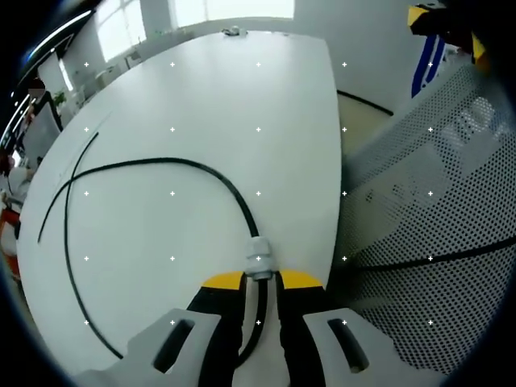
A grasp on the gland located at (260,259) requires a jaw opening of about 2.0 centimetres.
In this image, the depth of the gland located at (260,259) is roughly 11.5 centimetres.
